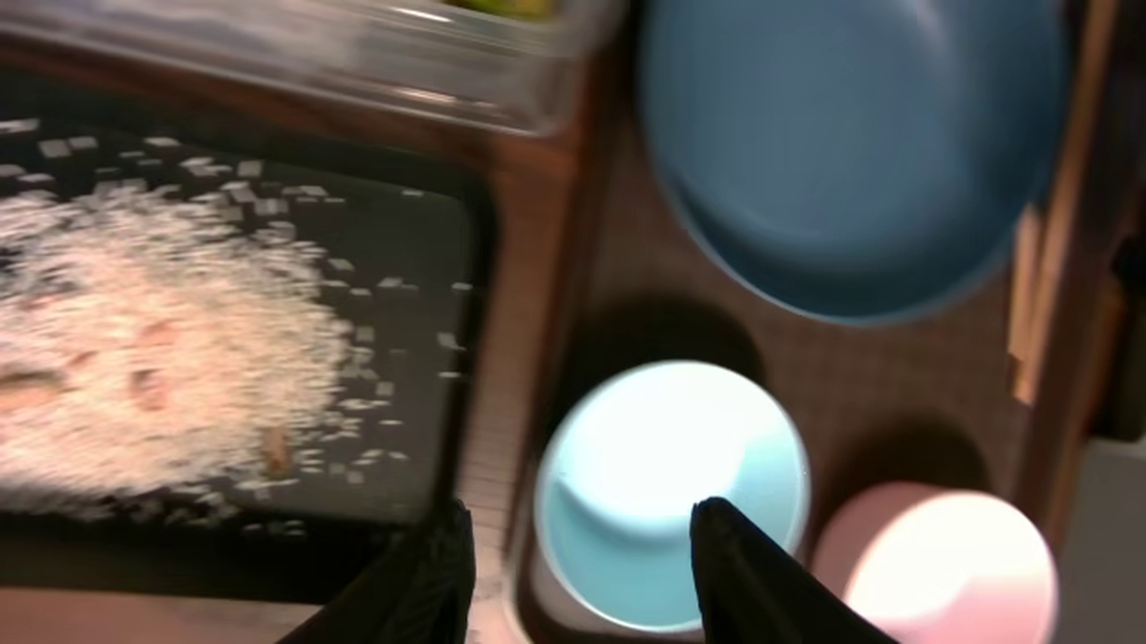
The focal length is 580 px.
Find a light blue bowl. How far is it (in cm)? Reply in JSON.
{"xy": [677, 437], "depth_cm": 29.4}
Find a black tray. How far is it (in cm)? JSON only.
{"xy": [407, 224], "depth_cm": 26.5}
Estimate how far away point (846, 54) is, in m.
0.30
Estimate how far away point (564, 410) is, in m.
0.29
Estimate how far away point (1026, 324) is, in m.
0.33
